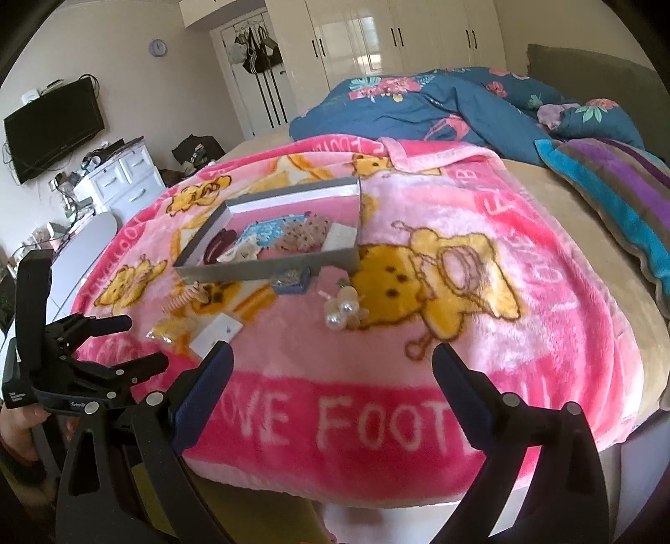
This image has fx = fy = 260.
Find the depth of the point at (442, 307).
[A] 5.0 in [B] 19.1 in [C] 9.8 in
C
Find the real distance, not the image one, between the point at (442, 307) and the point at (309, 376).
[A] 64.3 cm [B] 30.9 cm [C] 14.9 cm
C
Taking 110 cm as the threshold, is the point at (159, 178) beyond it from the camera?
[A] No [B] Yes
B
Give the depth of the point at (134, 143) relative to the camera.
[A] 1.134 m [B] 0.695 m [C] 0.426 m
A
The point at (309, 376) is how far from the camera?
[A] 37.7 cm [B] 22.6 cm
B
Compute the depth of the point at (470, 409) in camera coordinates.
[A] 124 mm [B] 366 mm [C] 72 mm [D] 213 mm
C
